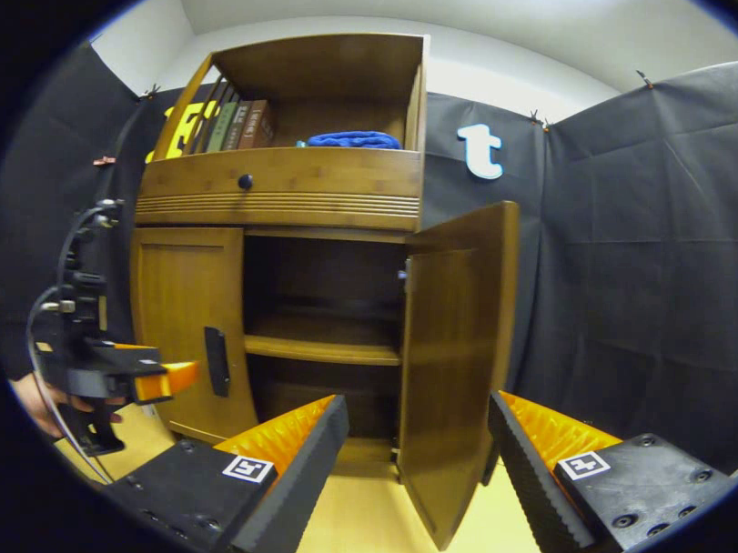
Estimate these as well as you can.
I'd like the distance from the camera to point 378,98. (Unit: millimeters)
approximately 764 millimeters
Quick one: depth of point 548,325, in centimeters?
approximately 92.7 centimeters
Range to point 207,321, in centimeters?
approximately 42.7 centimeters
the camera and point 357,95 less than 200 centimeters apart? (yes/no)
yes
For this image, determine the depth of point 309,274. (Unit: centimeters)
approximately 78.9 centimeters
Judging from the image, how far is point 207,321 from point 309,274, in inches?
approximately 15.3 inches
